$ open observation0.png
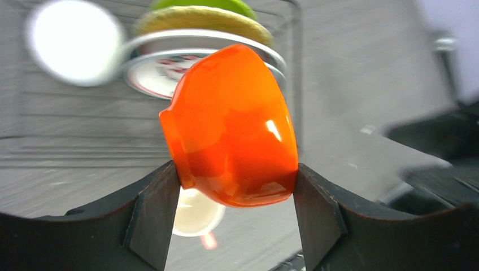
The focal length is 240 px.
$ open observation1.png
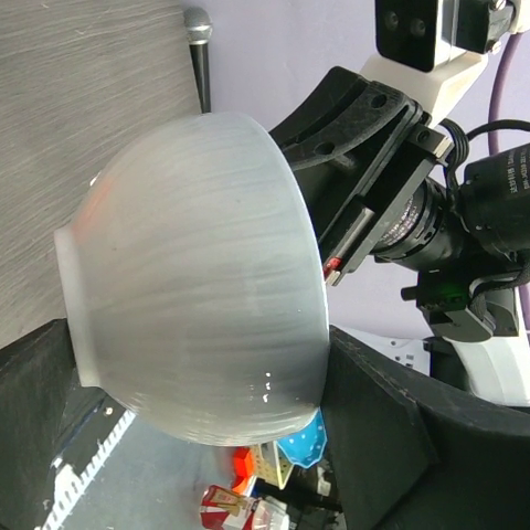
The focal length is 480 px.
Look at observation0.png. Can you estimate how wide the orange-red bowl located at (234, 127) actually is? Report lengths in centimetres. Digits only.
6.6
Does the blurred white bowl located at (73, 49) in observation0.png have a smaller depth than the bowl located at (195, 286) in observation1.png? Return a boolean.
False
